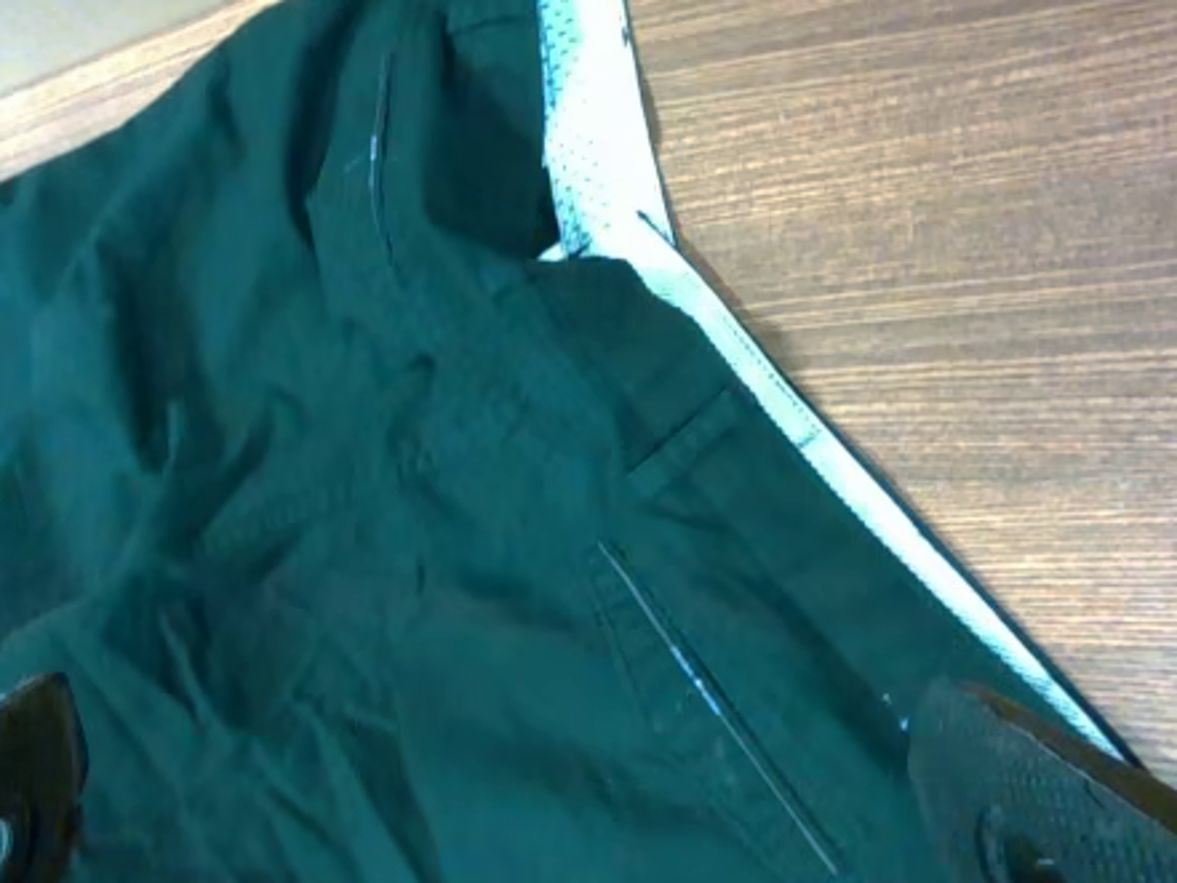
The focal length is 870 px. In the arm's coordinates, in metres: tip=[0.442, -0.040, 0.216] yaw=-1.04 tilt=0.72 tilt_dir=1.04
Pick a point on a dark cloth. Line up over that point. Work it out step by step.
Dark cloth: at (361, 489)
Spot straight below the gripper: (770, 616)
Offset right in the picture ≈ -0.171 m
Offset up in the picture ≈ 0.049 m
Picture right, in the arm's axes = (cos(yaw), sin(yaw)) = (cos(-1.04), sin(-1.04)) = (0.506, -0.862)
Picture up, in the arm's axes = (-sin(yaw), cos(yaw)) = (0.862, 0.506)
Move = offset right * picture right + offset up * picture up = -0.171 * (0.506, -0.862) + 0.049 * (0.862, 0.506) = (-0.044, 0.172) m
Goal = tip + move = (0.442, -0.040) + (-0.044, 0.172) = (0.398, 0.132) m
Distance to move = sqrt((-0.044)^2 + 0.172^2) = 0.178 m
Lined up before moving (within 0.02 m)? 0.178 >= 0.02, so no
